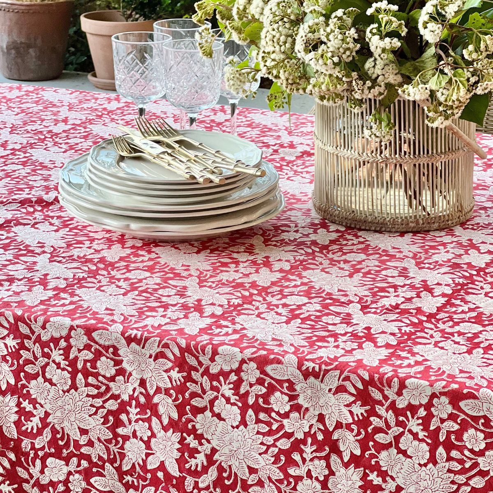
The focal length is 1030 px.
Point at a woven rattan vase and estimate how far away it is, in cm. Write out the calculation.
Location: (391, 171)
Endpoints: (316, 157), (471, 186)
Span in pixels = √((471 - 316)² + (186 - 157)²) = 158 px
Physical span ≈ 19.2 cm
Depth = focal length · physical span / span in pixels = 1030 · 19.2 / 158 = 125.2 cm
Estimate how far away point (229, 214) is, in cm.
123.5
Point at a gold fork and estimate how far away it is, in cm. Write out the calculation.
Location: (215, 154)
Endpoints: (136, 118), (264, 176)
Span in pixels = √((264 - 136)² + (176 - 118)²) = 141 px
Physical span ≈ 18.0 cm
Depth = focal length · physical span / span in pixels = 1030 · 18.0 / 141 = 131.5 cm
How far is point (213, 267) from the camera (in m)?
1.196
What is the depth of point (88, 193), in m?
1.252
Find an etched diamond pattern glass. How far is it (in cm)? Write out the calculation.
Location: (179, 33)
Endpoints: (178, 19), (184, 127)
Span in pixels = √((184 - 178)² + (127 - 19)²) = 108 px
Physical span ≈ 16.7 cm
Depth = focal length · physical span / span in pixels = 1030 · 16.7 / 108 = 159.3 cm
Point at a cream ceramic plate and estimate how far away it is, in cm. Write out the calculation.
Location: (185, 236)
Endpoints: (70, 212), (283, 208)
Span in pixels = √((283 - 70)² + (212 - 208)²) = 213 px
Physical span ≈ 25.2 cm
Depth = focal length · physical span / span in pixels = 1030 · 25.2 / 213 = 121.9 cm
